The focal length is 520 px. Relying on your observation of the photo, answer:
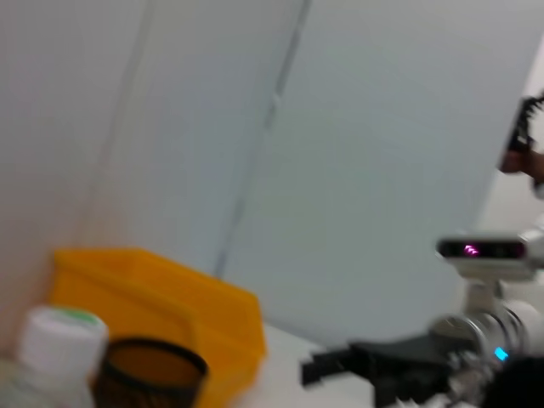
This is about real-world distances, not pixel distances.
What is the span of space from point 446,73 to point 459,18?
0.315ft

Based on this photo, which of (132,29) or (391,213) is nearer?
(132,29)

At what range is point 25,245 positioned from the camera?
21.49 inches

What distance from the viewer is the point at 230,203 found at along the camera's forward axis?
0.985 m

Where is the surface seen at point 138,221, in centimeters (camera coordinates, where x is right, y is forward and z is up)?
(-17.8, 72.8, -2.2)

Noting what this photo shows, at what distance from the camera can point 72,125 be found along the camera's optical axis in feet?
1.792

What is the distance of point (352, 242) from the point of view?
92.3 cm

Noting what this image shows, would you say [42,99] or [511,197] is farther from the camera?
[511,197]

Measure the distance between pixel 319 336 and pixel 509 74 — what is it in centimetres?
55.4

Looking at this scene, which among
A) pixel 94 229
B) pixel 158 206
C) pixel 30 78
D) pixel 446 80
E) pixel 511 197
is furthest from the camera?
pixel 511 197

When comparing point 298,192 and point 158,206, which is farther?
point 298,192

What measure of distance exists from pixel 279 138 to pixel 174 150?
0.909 feet

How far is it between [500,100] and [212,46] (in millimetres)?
490

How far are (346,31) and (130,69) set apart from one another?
1.589 feet

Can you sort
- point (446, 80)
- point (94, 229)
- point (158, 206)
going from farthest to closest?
point (446, 80) > point (158, 206) > point (94, 229)

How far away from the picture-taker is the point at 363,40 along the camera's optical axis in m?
0.933

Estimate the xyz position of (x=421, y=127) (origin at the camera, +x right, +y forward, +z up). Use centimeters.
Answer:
(26.8, 90.1, 13.5)

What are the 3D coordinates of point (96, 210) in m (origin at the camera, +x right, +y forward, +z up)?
(-0.206, 0.632, -0.005)

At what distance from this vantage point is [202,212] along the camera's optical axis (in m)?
0.900

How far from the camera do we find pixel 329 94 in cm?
94.5

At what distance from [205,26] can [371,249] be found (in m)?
0.469

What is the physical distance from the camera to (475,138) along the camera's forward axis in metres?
0.873

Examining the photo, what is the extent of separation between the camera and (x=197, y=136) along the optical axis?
0.787 metres
